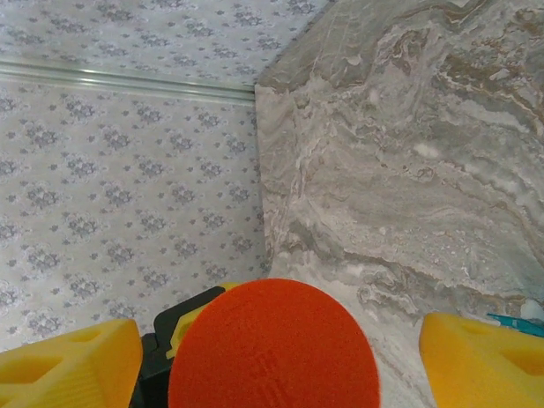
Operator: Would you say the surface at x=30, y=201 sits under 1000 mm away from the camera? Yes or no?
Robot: Yes.
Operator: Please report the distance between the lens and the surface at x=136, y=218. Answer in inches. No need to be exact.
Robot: 28 in.
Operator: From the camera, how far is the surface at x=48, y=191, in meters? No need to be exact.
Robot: 0.65 m.
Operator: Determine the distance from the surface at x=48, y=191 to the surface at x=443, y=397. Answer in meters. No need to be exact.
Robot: 0.73 m.
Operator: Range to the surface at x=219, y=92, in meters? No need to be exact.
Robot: 0.79 m.
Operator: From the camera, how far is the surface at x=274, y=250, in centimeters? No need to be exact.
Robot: 71 cm.
